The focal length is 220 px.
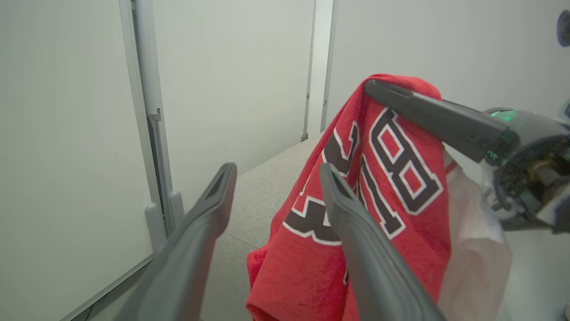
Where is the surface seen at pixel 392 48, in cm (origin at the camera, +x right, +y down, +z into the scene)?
(51.7, -50.3, 102.8)

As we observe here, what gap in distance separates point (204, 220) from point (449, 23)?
1.232 m

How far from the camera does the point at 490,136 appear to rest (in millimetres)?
110

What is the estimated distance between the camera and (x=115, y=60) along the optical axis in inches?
18.43

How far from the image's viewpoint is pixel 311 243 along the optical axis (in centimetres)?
14.0

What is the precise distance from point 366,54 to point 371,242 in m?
1.228

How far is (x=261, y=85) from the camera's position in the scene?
3.180ft

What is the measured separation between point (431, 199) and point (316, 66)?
4.123 feet

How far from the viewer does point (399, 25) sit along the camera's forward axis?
38.91 inches

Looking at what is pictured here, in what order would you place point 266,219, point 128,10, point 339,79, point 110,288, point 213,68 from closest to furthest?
point 266,219 → point 128,10 → point 110,288 → point 213,68 → point 339,79

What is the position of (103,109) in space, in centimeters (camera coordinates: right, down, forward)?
(-39.9, -9.8, 46.8)

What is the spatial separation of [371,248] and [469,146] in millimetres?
100

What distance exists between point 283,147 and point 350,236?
1212 millimetres

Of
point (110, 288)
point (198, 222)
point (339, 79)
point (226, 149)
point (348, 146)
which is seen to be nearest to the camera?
point (198, 222)

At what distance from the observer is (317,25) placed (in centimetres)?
118.3

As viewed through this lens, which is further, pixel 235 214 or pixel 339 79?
pixel 339 79

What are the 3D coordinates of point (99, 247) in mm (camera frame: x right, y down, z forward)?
(-450, 226, 509)

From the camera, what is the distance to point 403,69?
1.030m

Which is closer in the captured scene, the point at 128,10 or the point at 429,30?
the point at 128,10

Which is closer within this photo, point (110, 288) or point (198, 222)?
point (198, 222)

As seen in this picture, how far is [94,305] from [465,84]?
1.532m

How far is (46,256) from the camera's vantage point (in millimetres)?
415

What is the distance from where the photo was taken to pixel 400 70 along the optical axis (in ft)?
3.388
